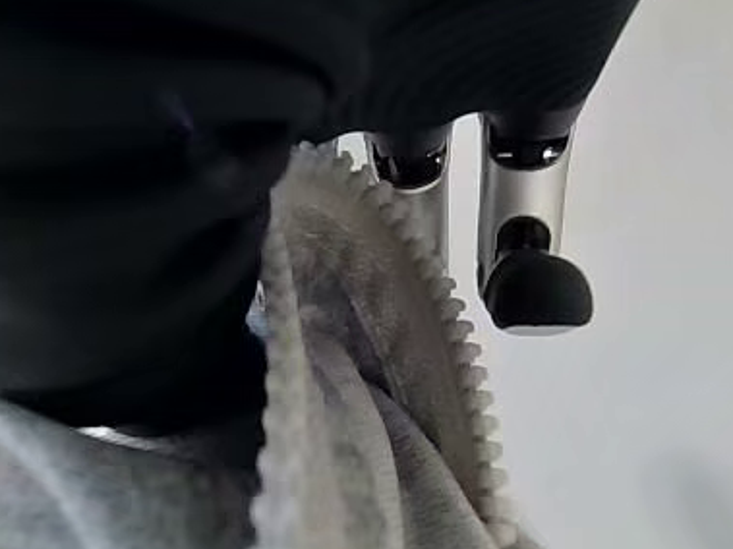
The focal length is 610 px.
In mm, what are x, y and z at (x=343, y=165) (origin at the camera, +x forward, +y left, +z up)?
(116, 4, 20)

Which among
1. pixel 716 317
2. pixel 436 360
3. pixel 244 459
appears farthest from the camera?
pixel 716 317

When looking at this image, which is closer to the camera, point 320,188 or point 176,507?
point 176,507

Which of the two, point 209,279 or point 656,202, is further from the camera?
point 656,202

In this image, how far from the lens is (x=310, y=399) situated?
77 mm

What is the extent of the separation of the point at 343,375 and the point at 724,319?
1.368 feet

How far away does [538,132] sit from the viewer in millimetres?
108

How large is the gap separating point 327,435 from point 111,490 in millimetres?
27

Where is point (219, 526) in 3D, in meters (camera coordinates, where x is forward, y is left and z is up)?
(0.067, 0.017, -0.029)

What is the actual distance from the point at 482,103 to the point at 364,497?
0.188ft

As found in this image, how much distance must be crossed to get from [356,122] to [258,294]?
0.095 feet

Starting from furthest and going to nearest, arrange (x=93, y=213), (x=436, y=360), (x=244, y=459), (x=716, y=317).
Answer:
(x=716, y=317), (x=436, y=360), (x=244, y=459), (x=93, y=213)

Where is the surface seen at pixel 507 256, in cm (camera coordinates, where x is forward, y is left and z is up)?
(13.2, -3.0, 0.4)

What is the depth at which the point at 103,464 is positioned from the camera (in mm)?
68

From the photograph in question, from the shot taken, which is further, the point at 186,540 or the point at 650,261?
the point at 650,261

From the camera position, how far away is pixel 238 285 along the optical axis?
7.4 cm

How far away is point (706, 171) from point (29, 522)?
1.653 feet

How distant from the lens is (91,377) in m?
0.074

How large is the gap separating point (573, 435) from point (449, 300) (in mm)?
395

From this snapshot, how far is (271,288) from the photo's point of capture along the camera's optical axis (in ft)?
0.278

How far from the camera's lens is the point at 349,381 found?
0.304 feet

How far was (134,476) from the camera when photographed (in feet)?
0.224

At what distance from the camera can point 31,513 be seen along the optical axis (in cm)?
6.5
